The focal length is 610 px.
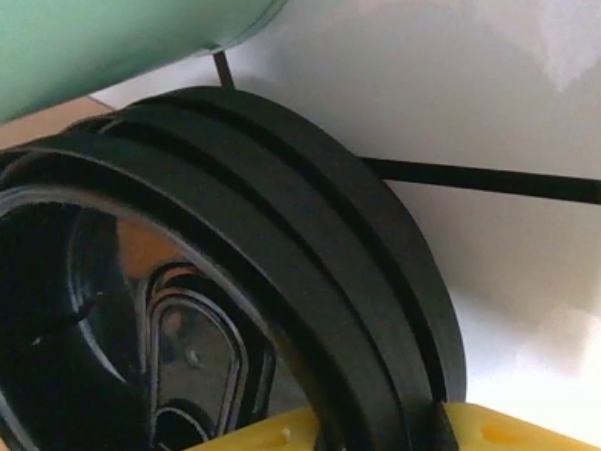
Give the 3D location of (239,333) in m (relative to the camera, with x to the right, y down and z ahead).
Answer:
(-0.009, 0.017, 0.097)

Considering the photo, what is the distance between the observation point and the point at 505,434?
0.08m

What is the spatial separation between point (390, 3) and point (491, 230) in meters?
0.04

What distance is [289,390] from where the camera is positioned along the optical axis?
10.4 cm

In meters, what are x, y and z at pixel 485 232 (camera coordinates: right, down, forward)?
(0.031, 0.001, 0.098)

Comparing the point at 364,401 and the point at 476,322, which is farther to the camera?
the point at 476,322

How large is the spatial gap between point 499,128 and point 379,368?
0.04m

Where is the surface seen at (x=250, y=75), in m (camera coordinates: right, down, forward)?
(-0.009, -0.029, 0.119)

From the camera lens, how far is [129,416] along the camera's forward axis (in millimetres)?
133

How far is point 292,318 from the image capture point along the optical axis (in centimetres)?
7.7

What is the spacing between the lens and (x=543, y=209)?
88 mm

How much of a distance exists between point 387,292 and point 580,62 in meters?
0.04

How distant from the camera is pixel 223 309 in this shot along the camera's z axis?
0.10 meters

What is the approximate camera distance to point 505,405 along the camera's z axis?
0.11m

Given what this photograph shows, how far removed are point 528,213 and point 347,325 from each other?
1.34 inches

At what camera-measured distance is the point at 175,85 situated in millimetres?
136

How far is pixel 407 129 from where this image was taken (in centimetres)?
9.9

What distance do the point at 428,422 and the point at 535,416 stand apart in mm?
31

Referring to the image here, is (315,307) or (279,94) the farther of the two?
(279,94)

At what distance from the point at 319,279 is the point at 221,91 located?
4.2 cm

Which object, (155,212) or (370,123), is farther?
(370,123)
